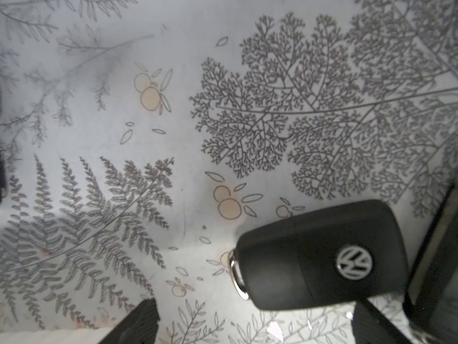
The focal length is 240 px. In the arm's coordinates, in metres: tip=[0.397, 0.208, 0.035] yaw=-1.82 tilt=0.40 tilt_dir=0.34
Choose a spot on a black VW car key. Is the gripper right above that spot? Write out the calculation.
Black VW car key: pixel (329, 255)
Spot straight below the gripper: (258, 304)
Error right in the picture ≈ 0.028 m
Error up in the picture ≈ 0.025 m
Picture right, in the arm's axes = (cos(yaw), sin(yaw)) = (cos(-1.82), sin(-1.82)) = (-0.247, -0.969)
Picture up, in the arm's axes = (-sin(yaw), cos(yaw)) = (0.969, -0.247)
Move = error right × picture right + error up × picture up = 0.028 × (-0.247, -0.969) + 0.025 × (0.969, -0.247) = (0.017, -0.033) m
Goal = tip + move = (0.397, 0.208) + (0.017, -0.033) = (0.414, 0.175) m
Length of the move = √(0.017² + (-0.033)²) = 0.037 m
Lined up (within 0.02 m)? 0.037 ≥ 0.02, so no
